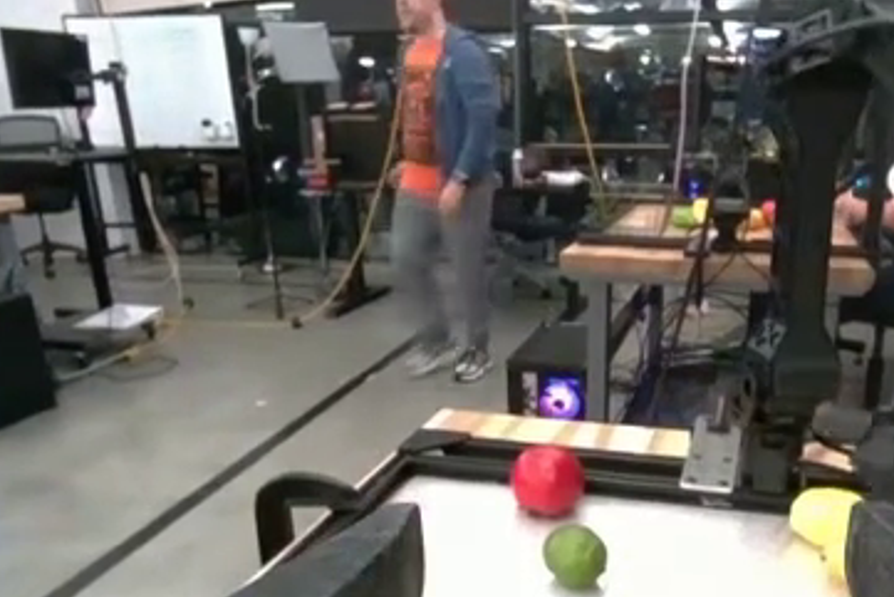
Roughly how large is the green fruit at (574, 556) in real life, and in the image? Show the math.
Physical size ≈ 4.9 cm
Edge pixels: (574, 526), (574, 588)
Size in the image = 588 - 526 = 62 px
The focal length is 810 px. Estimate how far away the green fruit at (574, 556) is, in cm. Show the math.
Depth = focal length * physical size / size in the image = 810 * 4.9 / 62 = 64.0 cm
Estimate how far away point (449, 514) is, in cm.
76.4
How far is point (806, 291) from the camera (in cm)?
67.4
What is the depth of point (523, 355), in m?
2.487
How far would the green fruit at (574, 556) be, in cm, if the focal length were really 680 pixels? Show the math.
Depth = focal length * physical size / size in the image = 680 * 4.9 / 62 = 53.7 cm
